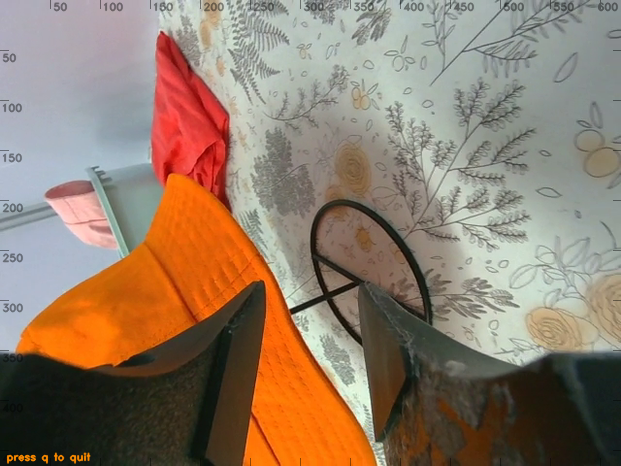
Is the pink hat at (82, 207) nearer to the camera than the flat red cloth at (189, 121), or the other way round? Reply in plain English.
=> The flat red cloth is closest.
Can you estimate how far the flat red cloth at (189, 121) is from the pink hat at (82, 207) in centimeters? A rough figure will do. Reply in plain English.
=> Straight line: 23 centimeters.
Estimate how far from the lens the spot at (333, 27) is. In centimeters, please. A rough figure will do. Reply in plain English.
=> The spot at (333, 27) sits about 24 centimeters away.
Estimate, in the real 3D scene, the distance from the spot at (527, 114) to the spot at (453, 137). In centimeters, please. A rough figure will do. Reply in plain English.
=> About 4 centimeters apart.
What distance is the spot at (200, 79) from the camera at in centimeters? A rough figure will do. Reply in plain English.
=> That's 46 centimeters.
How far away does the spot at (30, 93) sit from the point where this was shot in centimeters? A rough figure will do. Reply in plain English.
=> The camera is 53 centimeters from the spot at (30, 93).
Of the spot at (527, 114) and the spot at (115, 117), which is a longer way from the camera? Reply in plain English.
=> The spot at (115, 117).
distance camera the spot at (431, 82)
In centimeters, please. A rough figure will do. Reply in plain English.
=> That's 20 centimeters.
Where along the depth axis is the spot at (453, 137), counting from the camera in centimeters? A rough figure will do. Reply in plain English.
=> It's 20 centimeters away.
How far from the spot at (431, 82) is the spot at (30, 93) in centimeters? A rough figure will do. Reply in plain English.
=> About 58 centimeters.
